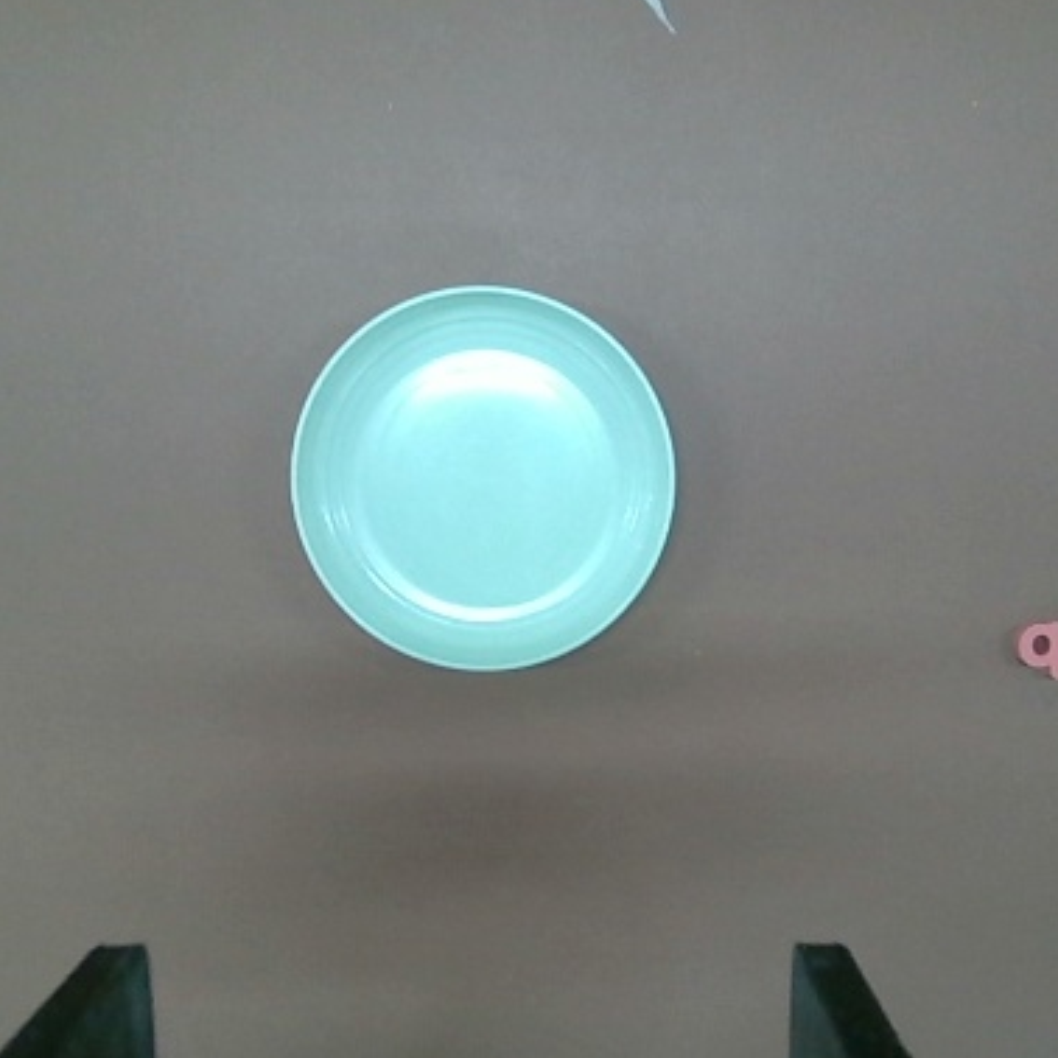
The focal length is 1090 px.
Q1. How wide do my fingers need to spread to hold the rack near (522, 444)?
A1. The camera can't see the rack from here.

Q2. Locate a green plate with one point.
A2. (480, 477)

